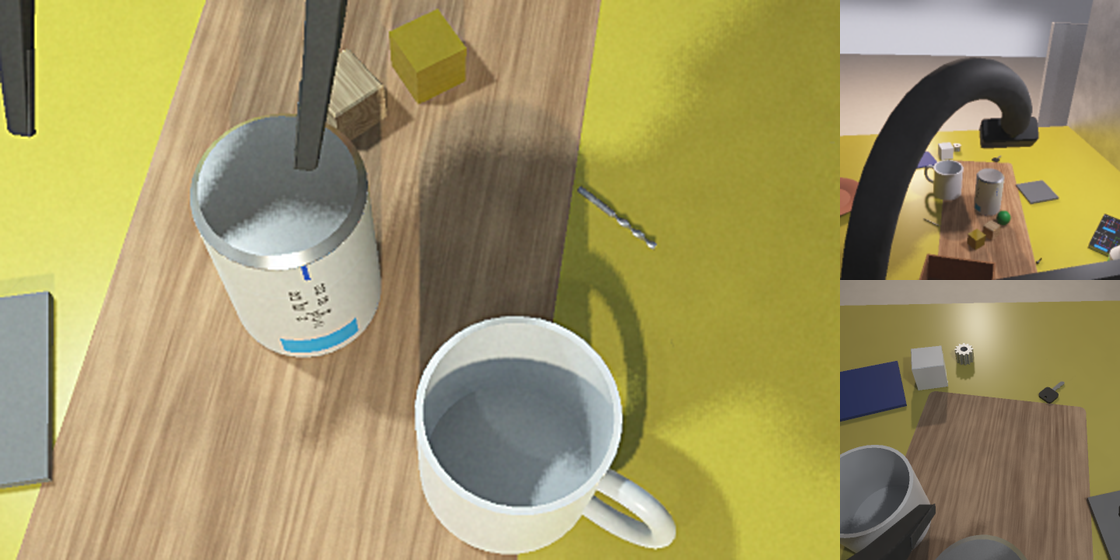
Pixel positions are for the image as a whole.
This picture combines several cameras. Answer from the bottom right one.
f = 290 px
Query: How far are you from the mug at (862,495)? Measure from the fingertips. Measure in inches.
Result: The fingertips are 9.5 in from the mug at (862,495).
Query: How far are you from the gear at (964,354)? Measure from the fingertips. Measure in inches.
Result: The fingertips are 13.6 in from the gear at (964,354).
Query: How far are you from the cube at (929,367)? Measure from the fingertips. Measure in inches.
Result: The fingertips are 11.9 in from the cube at (929,367).
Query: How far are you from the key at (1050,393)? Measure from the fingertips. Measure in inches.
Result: The fingertips are 11.8 in from the key at (1050,393).
